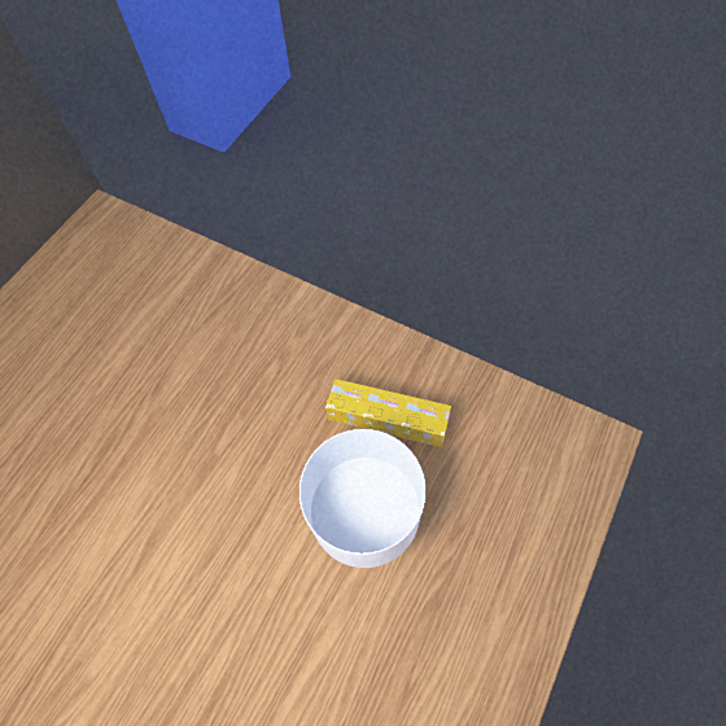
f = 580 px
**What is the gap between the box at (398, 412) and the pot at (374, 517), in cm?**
~4 cm

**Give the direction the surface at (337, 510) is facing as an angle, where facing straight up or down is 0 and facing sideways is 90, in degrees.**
~0 degrees

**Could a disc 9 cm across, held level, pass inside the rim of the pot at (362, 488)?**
Yes

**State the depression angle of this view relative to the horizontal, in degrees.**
~63 degrees

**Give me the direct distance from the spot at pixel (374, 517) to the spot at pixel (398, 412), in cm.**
~17 cm

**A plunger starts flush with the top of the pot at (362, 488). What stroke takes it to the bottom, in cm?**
~13 cm

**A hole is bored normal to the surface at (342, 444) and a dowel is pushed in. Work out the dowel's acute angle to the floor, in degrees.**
~0 degrees

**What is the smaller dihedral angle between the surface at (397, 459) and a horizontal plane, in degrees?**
~89 degrees

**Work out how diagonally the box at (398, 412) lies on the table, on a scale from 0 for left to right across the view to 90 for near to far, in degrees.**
~15 degrees

